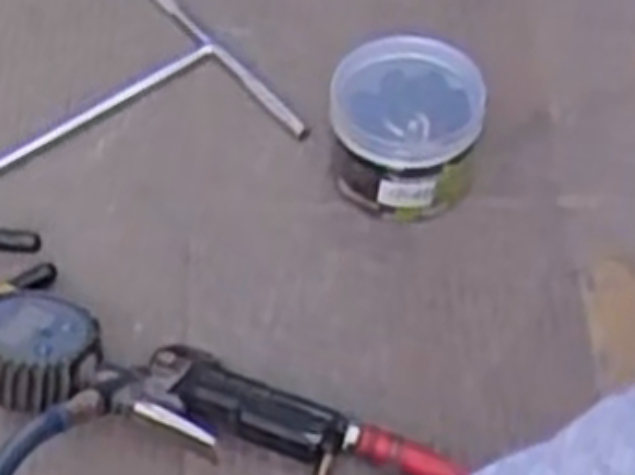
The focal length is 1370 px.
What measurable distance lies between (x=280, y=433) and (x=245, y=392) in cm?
2.9

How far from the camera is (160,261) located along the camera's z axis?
766mm

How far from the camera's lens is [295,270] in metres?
0.766

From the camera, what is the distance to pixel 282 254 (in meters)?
0.771

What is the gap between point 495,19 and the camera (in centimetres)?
91.9

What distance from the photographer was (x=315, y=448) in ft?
2.224

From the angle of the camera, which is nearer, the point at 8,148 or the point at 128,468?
the point at 128,468

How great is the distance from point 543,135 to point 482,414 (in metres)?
0.188

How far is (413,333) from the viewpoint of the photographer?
29.60 inches

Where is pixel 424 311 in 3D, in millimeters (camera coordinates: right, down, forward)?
(58, 40, 761)

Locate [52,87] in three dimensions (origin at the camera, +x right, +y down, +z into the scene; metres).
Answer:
(-0.167, -0.094, 0.850)

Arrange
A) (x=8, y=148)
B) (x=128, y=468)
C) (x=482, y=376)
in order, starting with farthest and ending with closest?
1. (x=8, y=148)
2. (x=482, y=376)
3. (x=128, y=468)

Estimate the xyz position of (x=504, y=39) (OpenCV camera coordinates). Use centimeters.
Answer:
(12.0, -12.8, 89.7)

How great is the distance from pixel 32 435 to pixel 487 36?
0.433 m

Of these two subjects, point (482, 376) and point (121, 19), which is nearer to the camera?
point (482, 376)

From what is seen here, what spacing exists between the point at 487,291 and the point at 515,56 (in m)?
0.187

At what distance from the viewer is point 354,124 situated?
0.747m

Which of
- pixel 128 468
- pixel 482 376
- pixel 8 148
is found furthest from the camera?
pixel 8 148

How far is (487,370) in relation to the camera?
0.748 meters

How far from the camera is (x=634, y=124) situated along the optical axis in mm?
843

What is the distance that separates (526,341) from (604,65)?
21.3 centimetres

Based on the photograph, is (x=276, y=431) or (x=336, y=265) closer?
(x=276, y=431)

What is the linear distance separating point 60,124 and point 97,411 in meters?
0.235
